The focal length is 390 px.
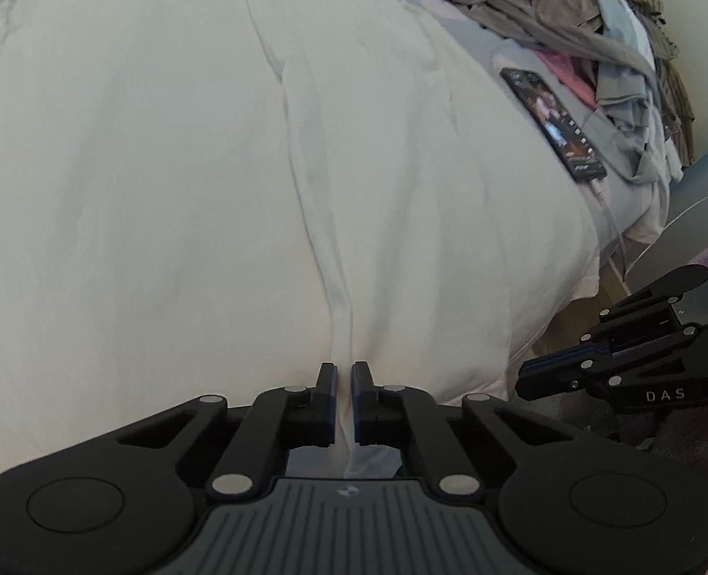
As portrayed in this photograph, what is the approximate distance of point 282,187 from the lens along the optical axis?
210mm

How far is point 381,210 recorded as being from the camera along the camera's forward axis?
0.729 feet

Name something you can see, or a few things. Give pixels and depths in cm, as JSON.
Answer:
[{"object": "white shirt", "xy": [137, 192], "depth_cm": 17.8}, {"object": "phone", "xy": [552, 125], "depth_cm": 35.4}]

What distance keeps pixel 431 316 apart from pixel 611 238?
0.29 meters

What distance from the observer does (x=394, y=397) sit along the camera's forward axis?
0.343 feet

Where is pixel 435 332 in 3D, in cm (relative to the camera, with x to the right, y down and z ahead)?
(4.4, 2.4, 20.4)

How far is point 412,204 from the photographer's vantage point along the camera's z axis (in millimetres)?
230

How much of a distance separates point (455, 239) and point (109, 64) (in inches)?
10.84

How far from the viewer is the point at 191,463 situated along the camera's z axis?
0.215ft

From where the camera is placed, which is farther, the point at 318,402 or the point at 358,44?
the point at 358,44

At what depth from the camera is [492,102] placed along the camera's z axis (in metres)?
0.33

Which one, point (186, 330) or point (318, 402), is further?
point (186, 330)

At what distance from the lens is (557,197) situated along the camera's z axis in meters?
0.30

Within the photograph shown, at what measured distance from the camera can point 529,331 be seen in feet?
0.81

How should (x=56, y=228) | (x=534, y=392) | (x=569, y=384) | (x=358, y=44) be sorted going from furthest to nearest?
(x=358, y=44) → (x=534, y=392) → (x=569, y=384) → (x=56, y=228)

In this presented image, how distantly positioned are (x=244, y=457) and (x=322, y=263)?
0.14m

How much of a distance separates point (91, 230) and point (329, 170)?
14.0 cm

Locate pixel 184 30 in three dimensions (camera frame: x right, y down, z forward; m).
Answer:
(-0.138, -0.208, 0.240)
